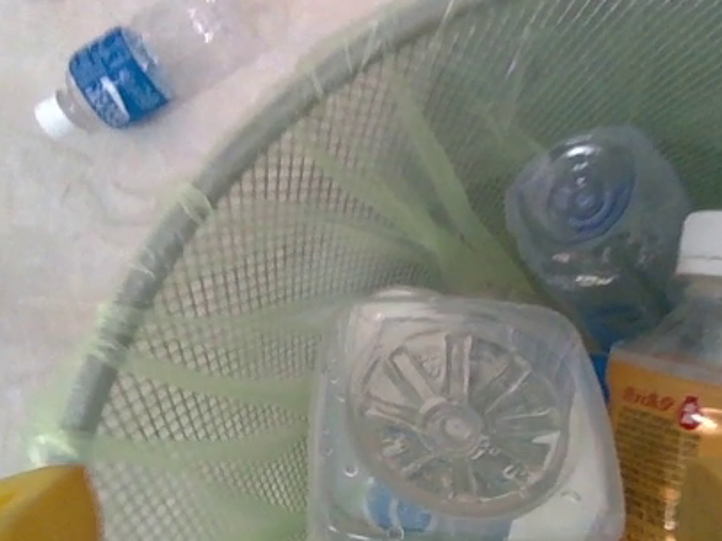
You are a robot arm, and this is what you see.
Which of the image's two halves, left or right, should you print if you want the bottle at (598, 207) in the print?
=> Right
If the gripper's shell got scuffed by the bottle at (598, 207), which side, right or left in the camera's view, would the scuff least likely be on?
=> Left
